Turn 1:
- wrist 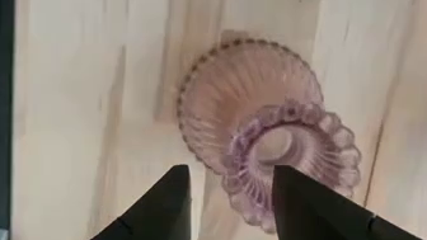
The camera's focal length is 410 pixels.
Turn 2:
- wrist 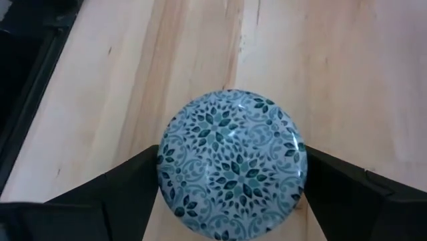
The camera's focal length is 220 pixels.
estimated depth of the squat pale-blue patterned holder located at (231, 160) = 3.6 inches
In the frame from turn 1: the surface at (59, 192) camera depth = 8.1 inches
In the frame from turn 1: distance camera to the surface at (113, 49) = 7.6 inches
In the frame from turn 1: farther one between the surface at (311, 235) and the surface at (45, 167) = the surface at (45, 167)
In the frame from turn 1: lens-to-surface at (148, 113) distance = 7.8 inches
